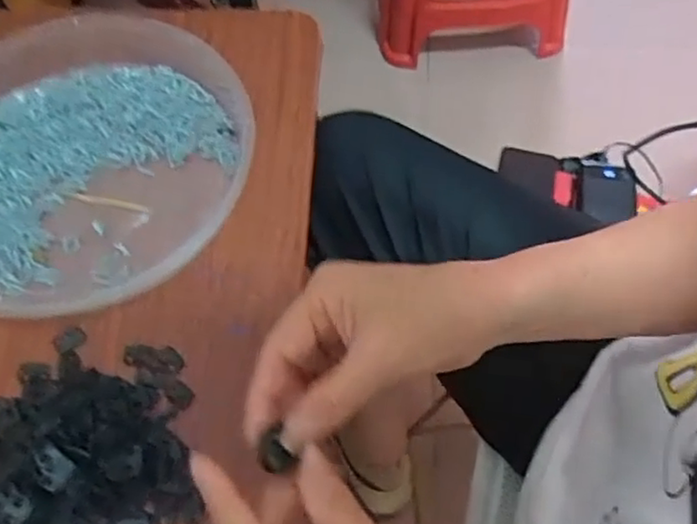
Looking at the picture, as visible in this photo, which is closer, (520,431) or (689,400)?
(689,400)

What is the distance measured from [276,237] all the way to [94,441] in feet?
0.554

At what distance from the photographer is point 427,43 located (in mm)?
1187

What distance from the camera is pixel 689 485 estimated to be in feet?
0.892

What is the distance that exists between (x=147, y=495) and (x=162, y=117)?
0.867 feet

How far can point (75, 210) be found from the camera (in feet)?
1.558

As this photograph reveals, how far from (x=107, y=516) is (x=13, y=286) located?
0.166 meters

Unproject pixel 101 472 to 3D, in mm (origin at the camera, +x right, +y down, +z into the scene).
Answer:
(-133, 114, 378)

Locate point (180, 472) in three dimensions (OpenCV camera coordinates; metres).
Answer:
(-0.093, 0.117, 0.386)

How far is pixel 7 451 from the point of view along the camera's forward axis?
39.5 centimetres

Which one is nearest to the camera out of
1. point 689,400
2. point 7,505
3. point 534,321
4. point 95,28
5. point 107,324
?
point 689,400

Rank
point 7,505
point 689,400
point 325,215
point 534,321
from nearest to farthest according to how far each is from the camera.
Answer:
1. point 689,400
2. point 534,321
3. point 7,505
4. point 325,215

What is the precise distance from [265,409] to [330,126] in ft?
1.067

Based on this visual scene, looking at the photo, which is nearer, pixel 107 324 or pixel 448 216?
pixel 107 324

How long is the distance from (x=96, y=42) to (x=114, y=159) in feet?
0.315

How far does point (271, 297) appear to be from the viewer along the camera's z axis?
449 millimetres

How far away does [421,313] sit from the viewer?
31.0cm

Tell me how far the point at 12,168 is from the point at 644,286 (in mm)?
426

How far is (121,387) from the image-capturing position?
41.4cm

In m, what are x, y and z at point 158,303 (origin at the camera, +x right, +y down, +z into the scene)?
(-0.120, 0.026, 0.440)

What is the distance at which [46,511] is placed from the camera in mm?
376

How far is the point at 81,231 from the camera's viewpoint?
0.467 meters
